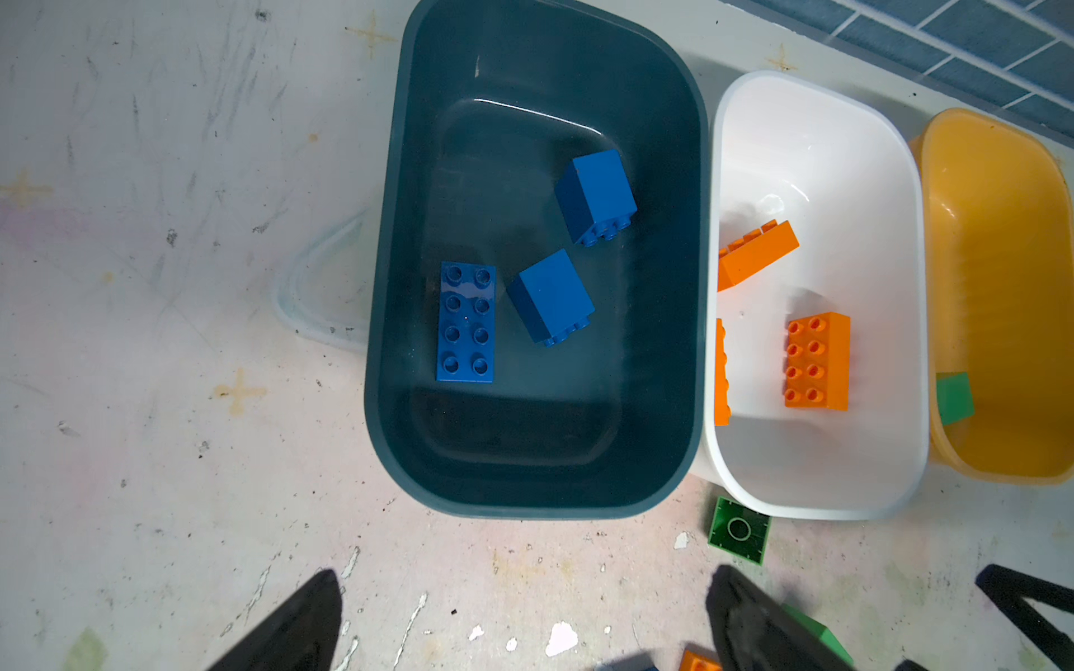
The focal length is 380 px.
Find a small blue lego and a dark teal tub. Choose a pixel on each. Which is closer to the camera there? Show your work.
Small blue lego: at (546, 292), depth ≈ 21.2 cm
Dark teal tub: at (531, 85), depth ≈ 23.6 cm
Depths: 21.2 < 23.6
Answer: small blue lego
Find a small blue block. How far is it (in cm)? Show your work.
Location: (467, 283)
Opposite edges: (464, 381), (468, 264)
Span in the image = sqrt((468 - 464)^2 + (381 - 264)^2) = 117 px
Actual span ≈ 6.2 cm
Depth = focal length * actual span / span in the image = 380 * 6.2 / 117 = 20.1 cm
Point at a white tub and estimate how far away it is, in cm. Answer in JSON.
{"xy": [811, 159], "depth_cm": 27.1}
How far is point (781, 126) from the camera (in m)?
0.252
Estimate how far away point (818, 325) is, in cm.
27.1
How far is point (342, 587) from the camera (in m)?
0.207
